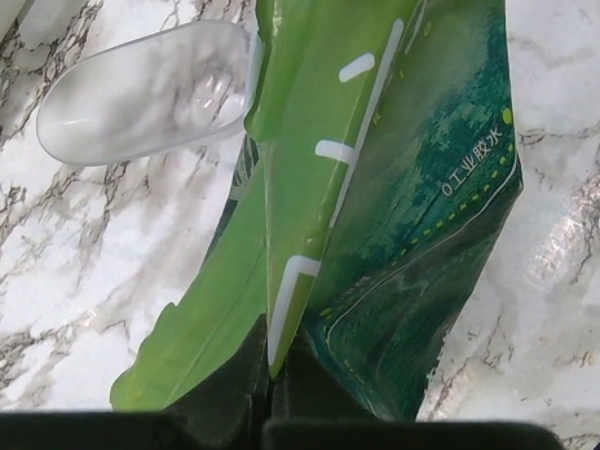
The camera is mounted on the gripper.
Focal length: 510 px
1. How far does the translucent white scoop sit from the gripper fingertips?
8.1 in.
